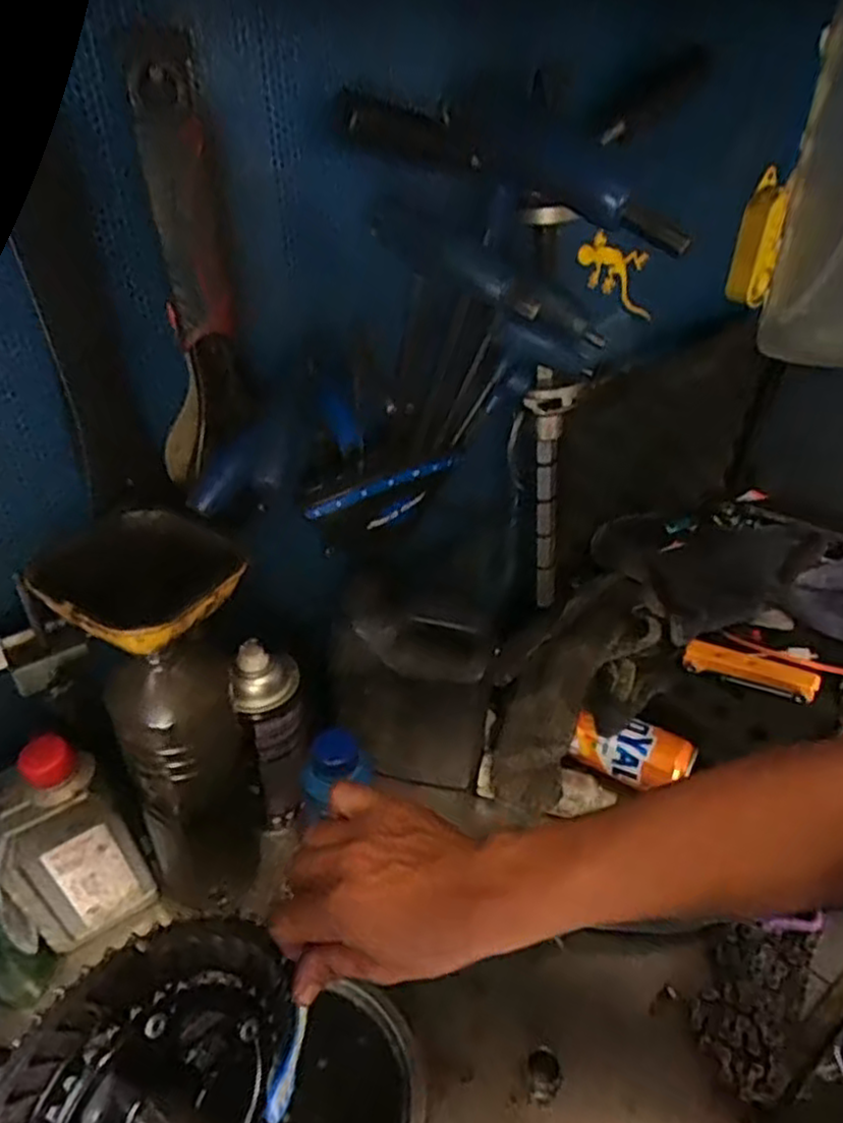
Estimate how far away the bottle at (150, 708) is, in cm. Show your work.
Opposite edges: (73, 535), (241, 900)
True span ≈ 27.3 cm
Apparent span = √((241 - 73)² + (900 - 535)²) = 402 px
Focal length ≈ 730 px
Depth = focal length · true span / apparent span = 730 · 27.3 / 402 = 49.6 cm
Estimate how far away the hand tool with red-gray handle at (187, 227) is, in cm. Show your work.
Opposite edges: (147, 26), (196, 477)
True span ≈ 24.8 cm
Apparent span = √((196 - 147)² + (477 - 26)²) = 454 px
Depth = focal length · true span / apparent span = 730 · 24.8 / 454 = 39.9 cm
